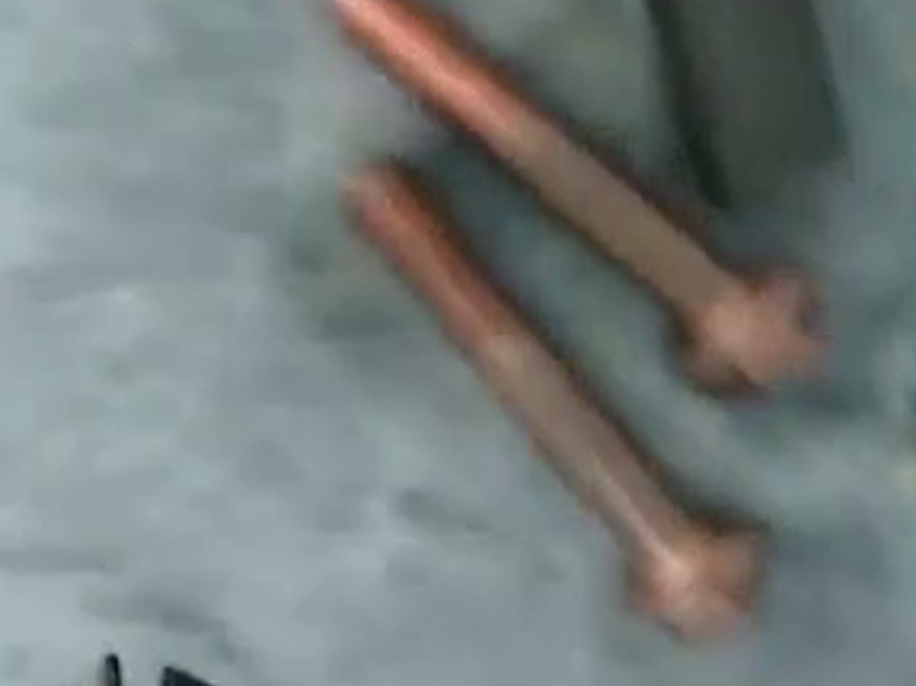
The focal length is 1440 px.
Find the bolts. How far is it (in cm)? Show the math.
Position in the image: (540, 397)
Edge pixels: (345, 195), (740, 613)
Size in the image = √((740 - 345)² + (613 - 195)²) = 575 px
Real size ≈ 7.4 cm
Depth = focal length · real size / size in the image = 1440 · 7.4 / 575 = 18.5 cm
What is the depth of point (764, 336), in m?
0.180
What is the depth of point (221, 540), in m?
0.189
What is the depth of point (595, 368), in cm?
19.0
